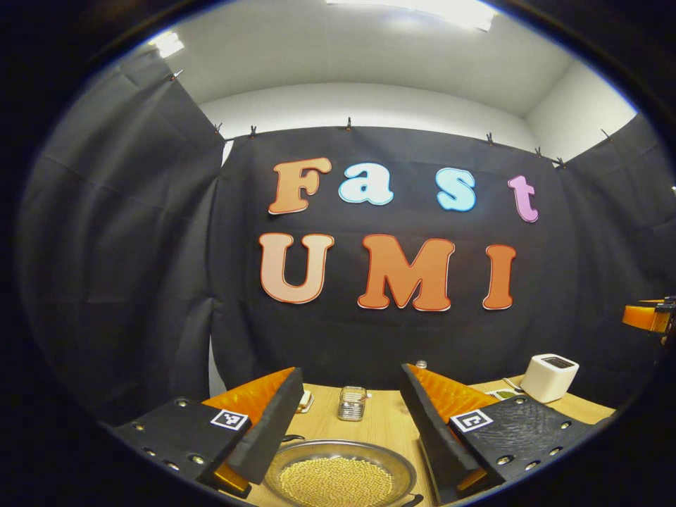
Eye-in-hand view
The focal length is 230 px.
Please report the distance between the lens and point (469, 254).
Answer: 81 centimeters.
Point (453, 122) is how far from the camera?
Answer: 98 centimeters.
does point (192, 246) sit further than 200 centimeters away from the lens
(Y/N)
Answer: N.
From the camera, how far is point (396, 293)?
Answer: 83 centimeters.
